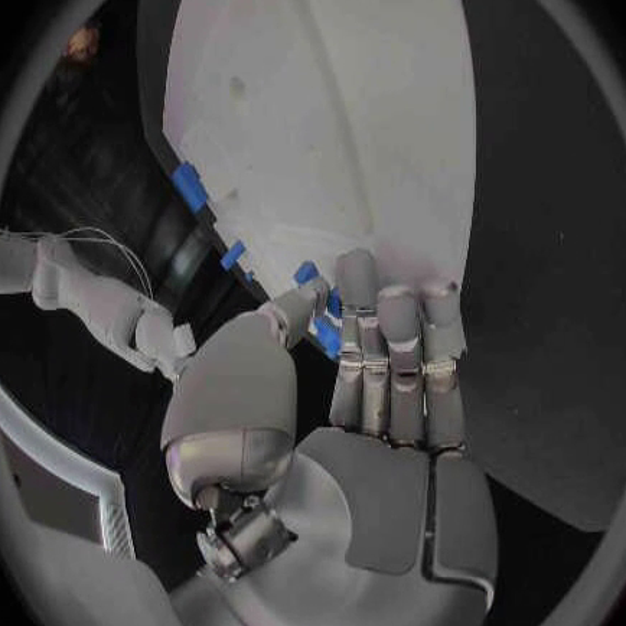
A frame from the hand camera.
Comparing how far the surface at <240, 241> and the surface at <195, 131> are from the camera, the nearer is the surface at <195, 131>.
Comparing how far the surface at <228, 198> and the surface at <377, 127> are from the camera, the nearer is the surface at <377, 127>.
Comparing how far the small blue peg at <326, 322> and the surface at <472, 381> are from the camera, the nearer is the surface at <472, 381>.
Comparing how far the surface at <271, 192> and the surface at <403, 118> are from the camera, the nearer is the surface at <403, 118>.
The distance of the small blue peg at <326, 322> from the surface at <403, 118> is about 7.7 inches.
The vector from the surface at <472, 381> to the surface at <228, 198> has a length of 11.9 inches.
